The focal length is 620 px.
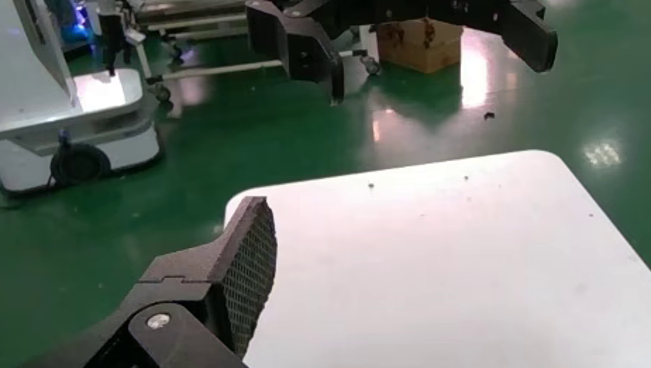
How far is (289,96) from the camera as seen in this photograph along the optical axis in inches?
122.51

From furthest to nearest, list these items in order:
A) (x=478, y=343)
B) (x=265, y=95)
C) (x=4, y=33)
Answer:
1. (x=265, y=95)
2. (x=4, y=33)
3. (x=478, y=343)

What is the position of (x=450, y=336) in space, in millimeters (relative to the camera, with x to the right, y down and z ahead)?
(153, 186, 736)

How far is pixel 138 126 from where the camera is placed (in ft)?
8.464

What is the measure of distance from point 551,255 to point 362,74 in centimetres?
252.3

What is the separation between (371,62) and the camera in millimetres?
3342

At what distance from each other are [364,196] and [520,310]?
1.132 feet

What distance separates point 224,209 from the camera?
234.0 centimetres

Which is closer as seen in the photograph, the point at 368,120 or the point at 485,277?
the point at 485,277

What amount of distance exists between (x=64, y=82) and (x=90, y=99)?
0.112 meters

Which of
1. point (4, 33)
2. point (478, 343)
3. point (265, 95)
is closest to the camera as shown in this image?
point (478, 343)

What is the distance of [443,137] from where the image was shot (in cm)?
260.5

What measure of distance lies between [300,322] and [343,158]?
5.836 ft

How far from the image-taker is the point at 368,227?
938 millimetres

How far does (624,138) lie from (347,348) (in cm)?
210.8

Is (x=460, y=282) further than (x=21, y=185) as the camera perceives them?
No

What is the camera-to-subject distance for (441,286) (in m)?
0.811

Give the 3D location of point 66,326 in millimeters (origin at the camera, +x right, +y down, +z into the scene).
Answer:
(-732, 411, 1914)

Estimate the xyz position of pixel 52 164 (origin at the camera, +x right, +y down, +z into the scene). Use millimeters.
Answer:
(-1001, -74, 2489)

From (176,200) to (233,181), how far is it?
0.221 meters

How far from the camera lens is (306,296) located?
83.0cm

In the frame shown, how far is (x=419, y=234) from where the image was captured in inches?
35.78

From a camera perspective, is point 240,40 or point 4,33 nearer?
point 4,33
